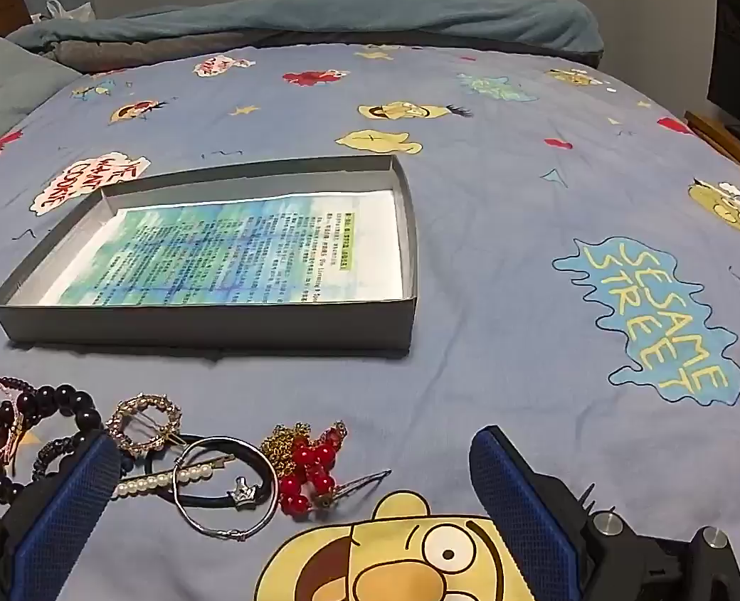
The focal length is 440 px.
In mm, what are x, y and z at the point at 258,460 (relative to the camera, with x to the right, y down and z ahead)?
(-49, 73, 184)

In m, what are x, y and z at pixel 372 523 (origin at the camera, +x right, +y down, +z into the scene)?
(0.004, 0.095, 0.171)

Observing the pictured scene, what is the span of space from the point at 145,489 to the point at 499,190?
0.364 m

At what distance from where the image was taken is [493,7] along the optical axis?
0.981 metres

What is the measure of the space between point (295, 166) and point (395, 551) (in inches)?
12.18

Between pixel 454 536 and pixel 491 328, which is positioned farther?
pixel 491 328

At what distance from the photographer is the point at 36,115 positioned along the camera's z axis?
71.3cm

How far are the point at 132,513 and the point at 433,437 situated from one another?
146mm

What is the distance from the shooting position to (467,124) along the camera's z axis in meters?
0.534

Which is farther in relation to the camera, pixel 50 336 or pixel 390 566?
pixel 50 336

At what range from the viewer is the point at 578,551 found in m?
0.064

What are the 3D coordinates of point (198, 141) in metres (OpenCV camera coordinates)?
(-0.219, -0.213, 0.518)

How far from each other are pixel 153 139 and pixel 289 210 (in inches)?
13.25

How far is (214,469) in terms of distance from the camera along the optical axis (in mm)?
181

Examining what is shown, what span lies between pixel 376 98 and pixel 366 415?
1.821 ft

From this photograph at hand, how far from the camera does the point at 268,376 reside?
224mm

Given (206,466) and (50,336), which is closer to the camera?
(206,466)

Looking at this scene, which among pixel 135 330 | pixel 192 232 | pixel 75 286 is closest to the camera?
pixel 135 330

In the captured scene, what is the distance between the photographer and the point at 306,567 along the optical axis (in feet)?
0.508

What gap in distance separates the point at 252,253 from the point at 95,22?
51.90 inches

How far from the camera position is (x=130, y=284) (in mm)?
293

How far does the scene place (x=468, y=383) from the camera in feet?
0.731

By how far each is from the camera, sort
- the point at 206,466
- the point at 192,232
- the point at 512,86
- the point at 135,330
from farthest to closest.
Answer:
the point at 512,86 → the point at 192,232 → the point at 135,330 → the point at 206,466
